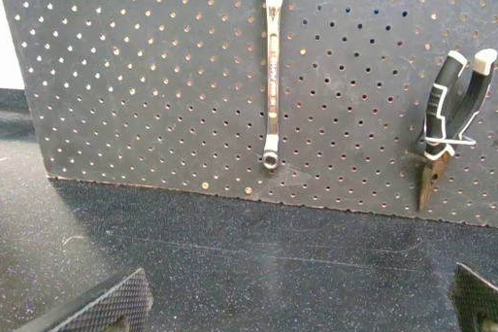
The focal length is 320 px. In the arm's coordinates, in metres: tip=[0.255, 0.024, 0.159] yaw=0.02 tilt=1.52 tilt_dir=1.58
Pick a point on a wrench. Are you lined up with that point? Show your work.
Wrench: pixel (272, 82)
Where the gripper would land if lowered vertically: below the picture
Error right in the picture ≈ -0.036 m
Error up in the picture ≈ 0.247 m
Picture right, in the arm's axes = (cos(yaw), sin(yaw)) = (cos(0.02), sin(0.02)) = (1.000, 0.020)
Picture up, in the arm's axes = (-sin(yaw), cos(yaw)) = (-0.020, 1.000)
Move = error right × picture right + error up × picture up = -0.036 × (1.000, 0.020) + 0.247 × (-0.020, 1.000) = (-0.041, 0.246) m
Goal = tip + move = (0.255, 0.024) + (-0.041, 0.246) = (0.214, 0.270) m
Length of the move = √((-0.041)² + 0.246²) = 0.249 m
Lined up (within 0.02 m)? 0.249 ≥ 0.02, so no
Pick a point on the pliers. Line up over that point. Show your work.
Pliers: pixel (450, 110)
Where the gripper would land if lowered vertically: below the picture
Error right in the picture ≈ 0.138 m
Error up in the picture ≈ 0.230 m
Picture right, in the arm's axes = (cos(yaw), sin(yaw)) = (cos(0.02), sin(0.02)) = (1.000, 0.020)
Picture up, in the arm's axes = (-sin(yaw), cos(yaw)) = (-0.020, 1.000)
Move = error right × picture right + error up × picture up = 0.138 × (1.000, 0.020) + 0.230 × (-0.020, 1.000) = (0.133, 0.233) m
Goal = tip + move = (0.255, 0.024) + (0.133, 0.233) = (0.388, 0.257) m
Length of the move = √(0.133² + 0.233²) = 0.268 m
Lined up already (within 0.02 m)? 0.268 ≥ 0.02, so no
